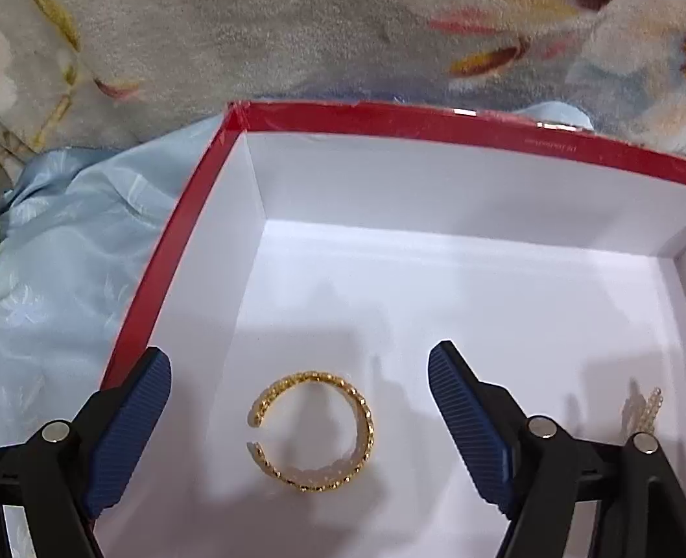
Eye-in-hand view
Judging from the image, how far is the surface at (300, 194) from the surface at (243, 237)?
Approx. 4.2 cm.
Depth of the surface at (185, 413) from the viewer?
Approx. 15.8 cm.
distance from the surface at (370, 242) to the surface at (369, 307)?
Approx. 4.3 cm.
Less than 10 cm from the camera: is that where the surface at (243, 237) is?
No.
